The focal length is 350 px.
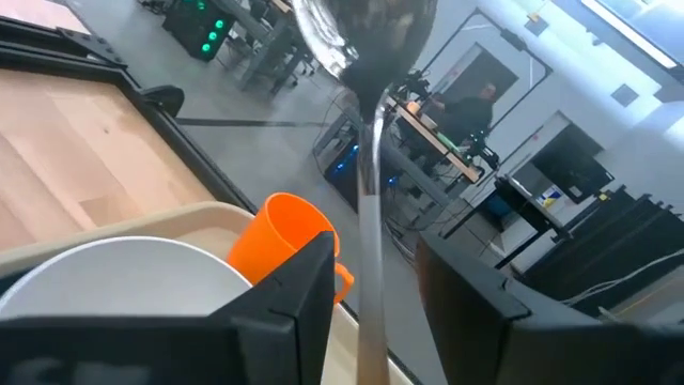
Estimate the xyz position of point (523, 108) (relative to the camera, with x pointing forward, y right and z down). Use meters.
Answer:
(3.864, 2.037, -0.933)

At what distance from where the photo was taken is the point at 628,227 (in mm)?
3746

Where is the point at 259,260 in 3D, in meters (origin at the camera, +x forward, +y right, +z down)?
(0.307, -0.073, 0.060)

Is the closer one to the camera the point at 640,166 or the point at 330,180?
the point at 330,180

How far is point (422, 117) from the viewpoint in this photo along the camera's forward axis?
2940 mm

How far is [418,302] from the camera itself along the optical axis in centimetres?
233.0

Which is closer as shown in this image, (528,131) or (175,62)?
(175,62)

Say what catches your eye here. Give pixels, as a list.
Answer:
- spoon (369, 203)

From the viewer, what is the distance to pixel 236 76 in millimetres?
3162

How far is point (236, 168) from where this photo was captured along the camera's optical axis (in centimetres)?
208.0

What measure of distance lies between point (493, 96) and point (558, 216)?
5.221ft

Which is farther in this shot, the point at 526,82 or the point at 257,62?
the point at 526,82

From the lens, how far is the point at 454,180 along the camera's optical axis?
288.8cm

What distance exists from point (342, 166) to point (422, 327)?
128.2cm

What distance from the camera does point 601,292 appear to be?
3.64 meters

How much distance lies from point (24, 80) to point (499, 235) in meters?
4.24

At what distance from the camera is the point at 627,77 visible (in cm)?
363.5

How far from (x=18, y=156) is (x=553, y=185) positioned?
3223mm
